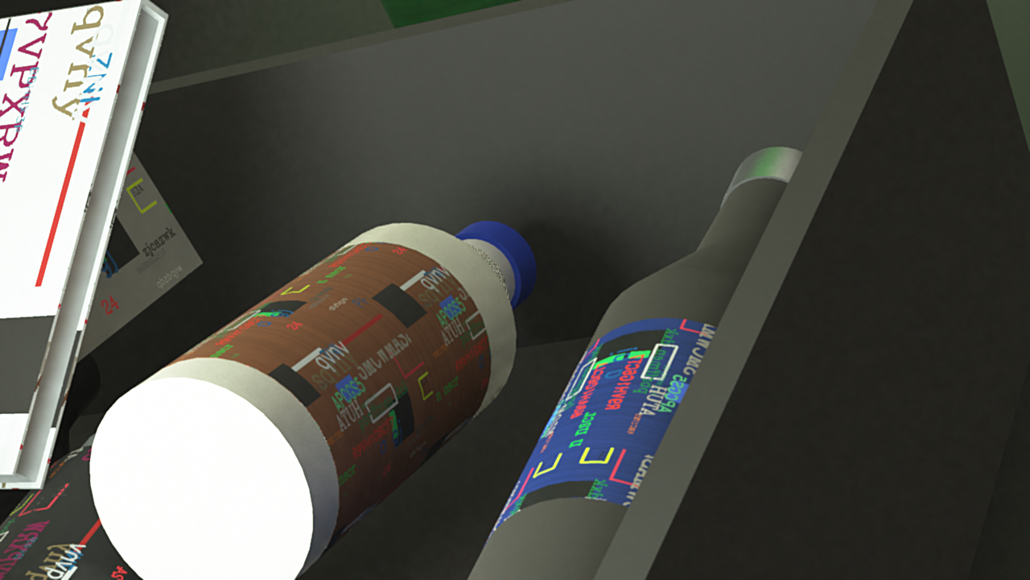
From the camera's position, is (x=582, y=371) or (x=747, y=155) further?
(x=747, y=155)

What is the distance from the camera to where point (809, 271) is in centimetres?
56.7

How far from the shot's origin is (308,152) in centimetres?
84.0

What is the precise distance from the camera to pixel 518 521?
22.03 inches

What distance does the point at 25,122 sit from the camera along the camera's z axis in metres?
0.738

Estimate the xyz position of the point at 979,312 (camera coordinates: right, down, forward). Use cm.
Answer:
(12.8, 0.6, 69.0)

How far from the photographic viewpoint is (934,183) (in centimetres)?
66.9

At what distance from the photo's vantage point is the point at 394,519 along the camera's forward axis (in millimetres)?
772

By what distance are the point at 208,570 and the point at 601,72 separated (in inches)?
9.09

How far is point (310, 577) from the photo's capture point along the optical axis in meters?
0.758

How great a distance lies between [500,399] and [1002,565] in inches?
8.84

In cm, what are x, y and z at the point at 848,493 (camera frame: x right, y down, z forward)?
(7.6, 4.6, 56.8)

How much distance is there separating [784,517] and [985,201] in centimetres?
21.2

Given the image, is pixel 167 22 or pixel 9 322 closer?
pixel 9 322

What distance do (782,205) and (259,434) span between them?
142mm

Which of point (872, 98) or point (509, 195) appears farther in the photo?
point (509, 195)

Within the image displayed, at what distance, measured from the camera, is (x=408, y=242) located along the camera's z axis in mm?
723
